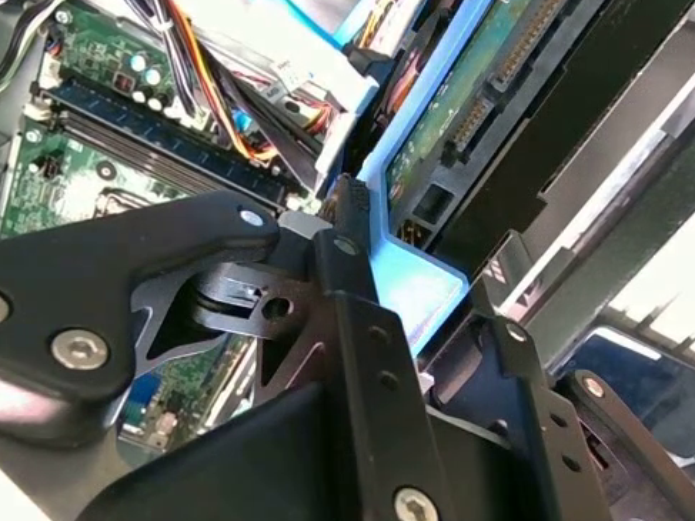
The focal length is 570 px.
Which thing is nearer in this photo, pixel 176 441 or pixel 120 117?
pixel 120 117

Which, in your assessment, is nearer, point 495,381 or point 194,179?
point 495,381

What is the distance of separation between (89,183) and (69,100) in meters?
0.067

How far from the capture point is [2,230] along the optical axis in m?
0.365

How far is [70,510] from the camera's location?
60mm

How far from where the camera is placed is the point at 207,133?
12.32 inches

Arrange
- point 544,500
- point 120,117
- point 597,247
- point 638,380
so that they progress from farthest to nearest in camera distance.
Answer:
point 638,380, point 120,117, point 597,247, point 544,500

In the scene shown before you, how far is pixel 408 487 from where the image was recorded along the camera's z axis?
64mm

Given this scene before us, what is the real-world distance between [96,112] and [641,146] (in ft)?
0.838

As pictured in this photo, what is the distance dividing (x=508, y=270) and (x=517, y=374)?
0.106 metres

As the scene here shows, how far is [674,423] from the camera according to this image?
43.3 cm

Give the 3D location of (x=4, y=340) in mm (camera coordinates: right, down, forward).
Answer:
(-39, 9, 63)

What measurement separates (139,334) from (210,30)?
0.865 feet

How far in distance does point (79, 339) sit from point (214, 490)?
2.5cm

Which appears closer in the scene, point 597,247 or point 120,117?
point 597,247

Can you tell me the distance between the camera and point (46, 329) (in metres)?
0.067

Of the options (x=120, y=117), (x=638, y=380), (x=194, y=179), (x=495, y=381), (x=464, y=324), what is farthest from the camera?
(x=638, y=380)

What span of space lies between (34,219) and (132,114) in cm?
10.8

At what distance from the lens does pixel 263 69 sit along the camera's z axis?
0.322 metres

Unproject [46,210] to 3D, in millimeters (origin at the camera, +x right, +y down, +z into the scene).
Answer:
(-189, -31, 356)

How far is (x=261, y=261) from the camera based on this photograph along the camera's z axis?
10.8cm

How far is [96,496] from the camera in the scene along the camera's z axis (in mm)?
59

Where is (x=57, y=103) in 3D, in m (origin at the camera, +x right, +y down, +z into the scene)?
(-0.159, -0.086, 0.313)
